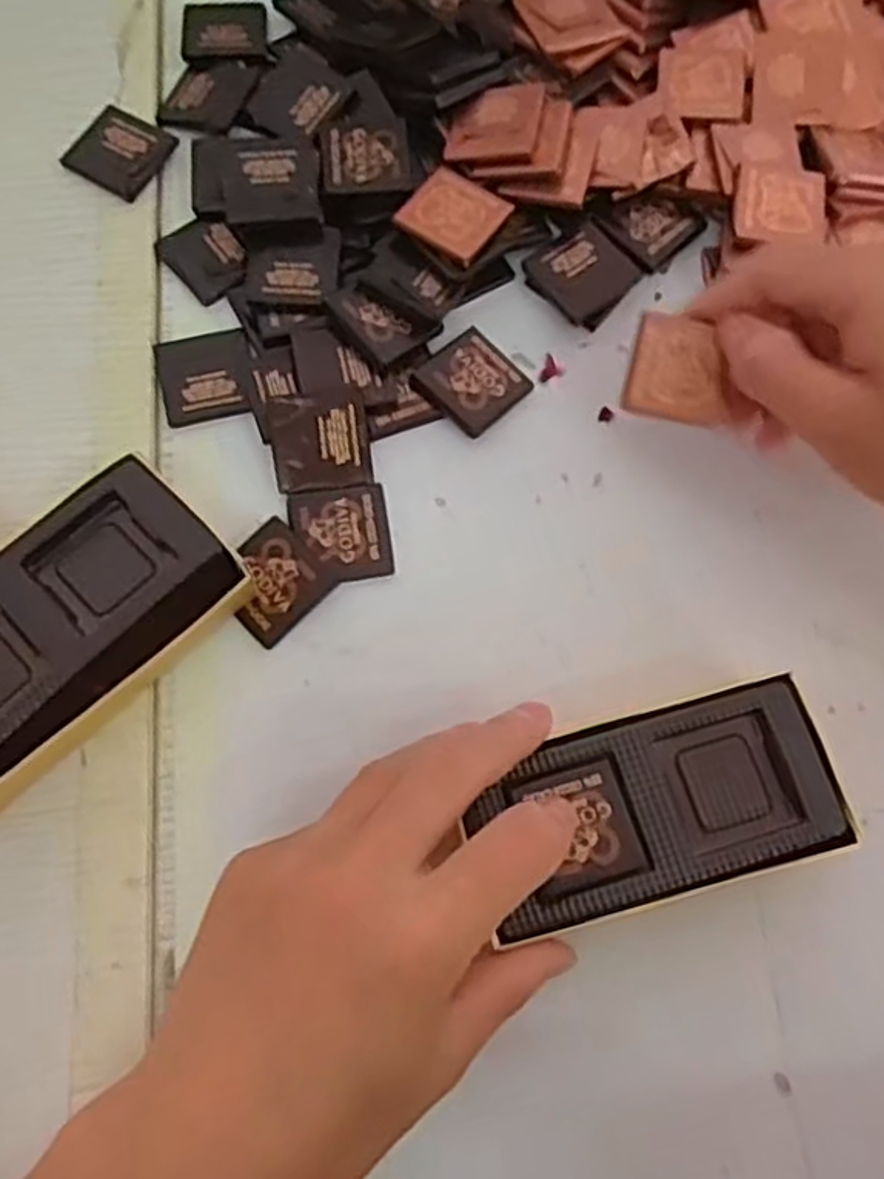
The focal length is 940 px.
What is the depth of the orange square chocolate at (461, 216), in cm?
34.9
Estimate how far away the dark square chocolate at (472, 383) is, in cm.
35.0
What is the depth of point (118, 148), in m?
0.37
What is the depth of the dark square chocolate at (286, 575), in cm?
32.2
